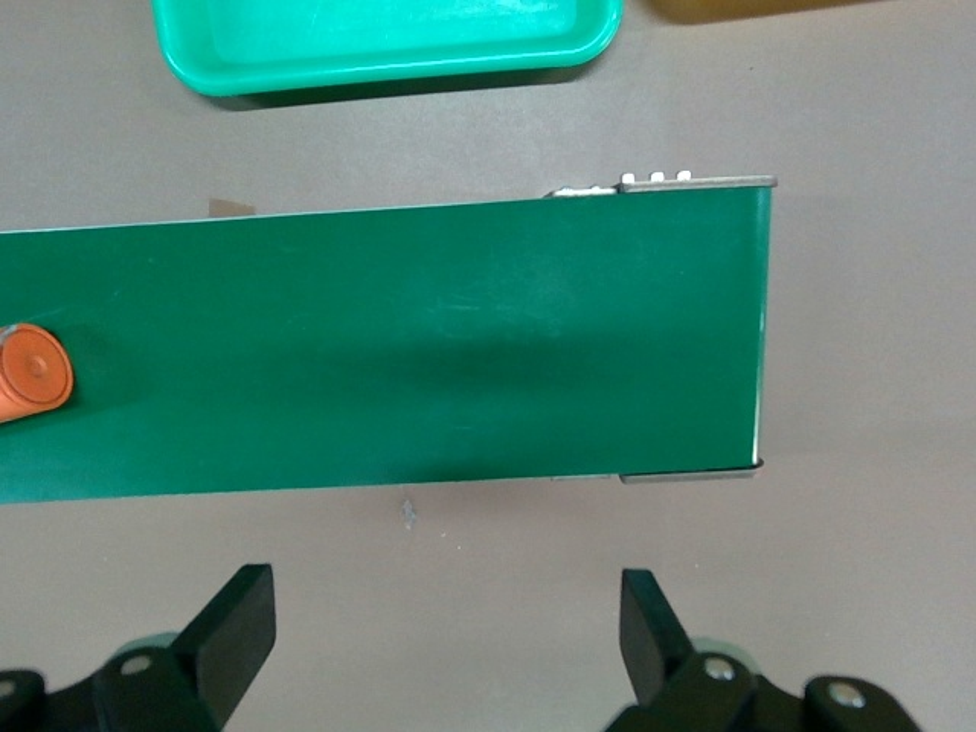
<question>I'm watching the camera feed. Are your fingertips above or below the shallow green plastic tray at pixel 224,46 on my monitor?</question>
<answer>Below.</answer>
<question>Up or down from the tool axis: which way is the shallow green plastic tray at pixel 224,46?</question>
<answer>Up.</answer>
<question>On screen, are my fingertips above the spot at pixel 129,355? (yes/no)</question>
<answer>No.</answer>
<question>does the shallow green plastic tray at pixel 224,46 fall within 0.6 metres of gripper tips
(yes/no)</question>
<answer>Yes.</answer>
